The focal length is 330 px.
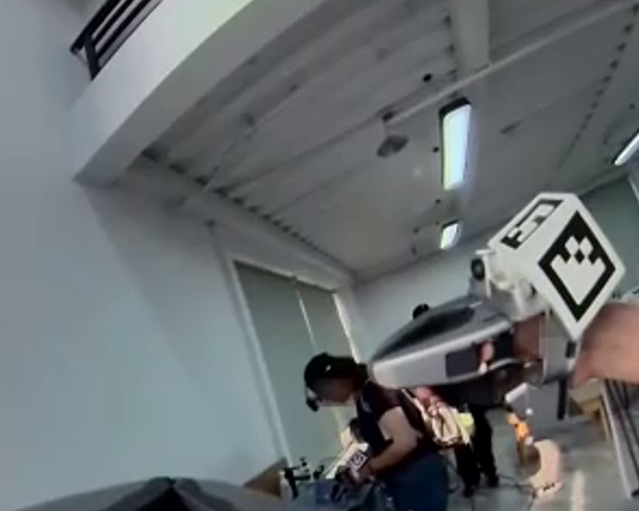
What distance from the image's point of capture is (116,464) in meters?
0.81

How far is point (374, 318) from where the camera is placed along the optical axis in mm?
4849

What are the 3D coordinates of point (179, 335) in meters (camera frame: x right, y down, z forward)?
(-0.646, 0.378, 1.426)

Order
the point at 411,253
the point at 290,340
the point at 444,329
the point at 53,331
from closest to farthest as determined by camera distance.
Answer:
the point at 444,329
the point at 53,331
the point at 290,340
the point at 411,253

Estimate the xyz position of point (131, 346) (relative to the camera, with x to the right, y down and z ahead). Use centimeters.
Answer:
(-72.7, 35.8, 111.6)

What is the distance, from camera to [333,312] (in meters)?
4.78

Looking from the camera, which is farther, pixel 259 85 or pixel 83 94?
pixel 259 85

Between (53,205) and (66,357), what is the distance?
65.6 centimetres

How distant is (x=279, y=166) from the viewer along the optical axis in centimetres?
236.6

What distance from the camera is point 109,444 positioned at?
0.82m

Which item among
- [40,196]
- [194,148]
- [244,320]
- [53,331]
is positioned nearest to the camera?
[53,331]

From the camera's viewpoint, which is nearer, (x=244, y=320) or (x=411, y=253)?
(x=244, y=320)

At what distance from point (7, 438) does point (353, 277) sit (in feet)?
15.45

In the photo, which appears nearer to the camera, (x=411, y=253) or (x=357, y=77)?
(x=357, y=77)

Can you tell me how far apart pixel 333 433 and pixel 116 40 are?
144.25 inches

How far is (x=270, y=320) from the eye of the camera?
9.019 feet

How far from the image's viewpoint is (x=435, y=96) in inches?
79.99

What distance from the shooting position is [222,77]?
1.23m

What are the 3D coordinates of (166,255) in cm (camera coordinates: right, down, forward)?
(-79.0, -1.9, 161.4)

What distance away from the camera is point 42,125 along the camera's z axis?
1.15m

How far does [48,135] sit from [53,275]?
2.514 ft

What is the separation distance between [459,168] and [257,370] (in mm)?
2076

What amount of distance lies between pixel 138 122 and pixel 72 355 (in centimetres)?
97.6
